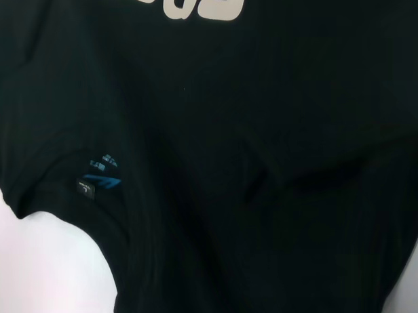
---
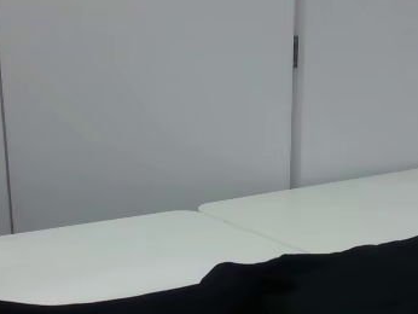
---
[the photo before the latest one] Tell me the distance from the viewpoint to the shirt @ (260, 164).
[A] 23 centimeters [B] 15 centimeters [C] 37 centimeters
[A]
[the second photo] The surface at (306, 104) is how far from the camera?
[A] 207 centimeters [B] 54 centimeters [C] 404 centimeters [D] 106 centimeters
[D]
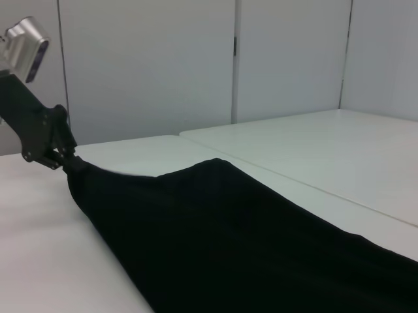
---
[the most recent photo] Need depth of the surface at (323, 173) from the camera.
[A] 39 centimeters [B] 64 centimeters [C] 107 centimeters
[B]
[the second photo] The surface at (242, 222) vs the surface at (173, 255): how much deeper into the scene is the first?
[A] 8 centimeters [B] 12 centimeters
[B]
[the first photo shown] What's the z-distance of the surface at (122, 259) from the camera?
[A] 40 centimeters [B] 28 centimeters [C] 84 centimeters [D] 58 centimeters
[B]
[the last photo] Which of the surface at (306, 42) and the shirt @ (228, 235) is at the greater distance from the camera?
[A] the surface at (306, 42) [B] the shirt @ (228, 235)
[A]
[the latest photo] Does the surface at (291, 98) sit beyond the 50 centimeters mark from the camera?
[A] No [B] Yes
[B]
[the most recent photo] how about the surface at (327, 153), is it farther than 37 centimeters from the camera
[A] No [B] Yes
[B]
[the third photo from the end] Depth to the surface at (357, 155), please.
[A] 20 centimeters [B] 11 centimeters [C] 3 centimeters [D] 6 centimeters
[A]
